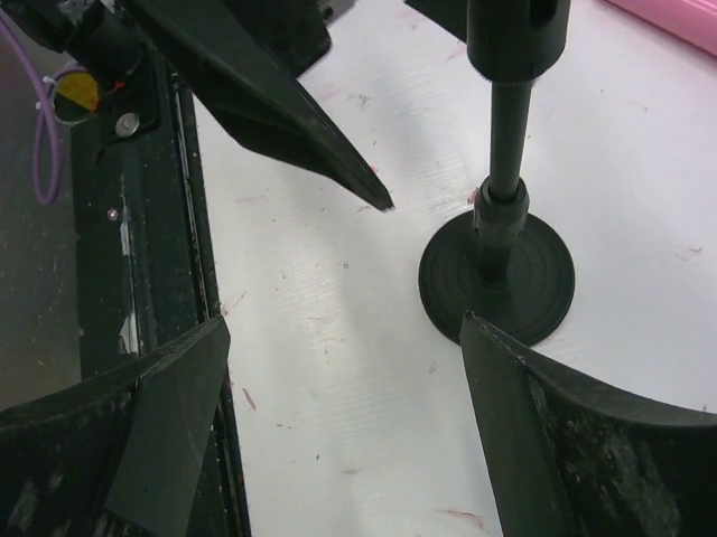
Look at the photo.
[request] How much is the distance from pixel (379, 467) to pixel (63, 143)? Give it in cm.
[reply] Around 48.2 centimeters.
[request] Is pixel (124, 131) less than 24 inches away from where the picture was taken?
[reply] Yes.
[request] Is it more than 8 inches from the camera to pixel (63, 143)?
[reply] Yes.
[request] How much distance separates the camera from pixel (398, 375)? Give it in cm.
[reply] Around 32.6 centimeters.
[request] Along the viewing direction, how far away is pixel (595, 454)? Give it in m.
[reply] Around 0.065 meters.
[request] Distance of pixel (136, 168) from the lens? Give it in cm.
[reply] Around 45.0 centimeters.
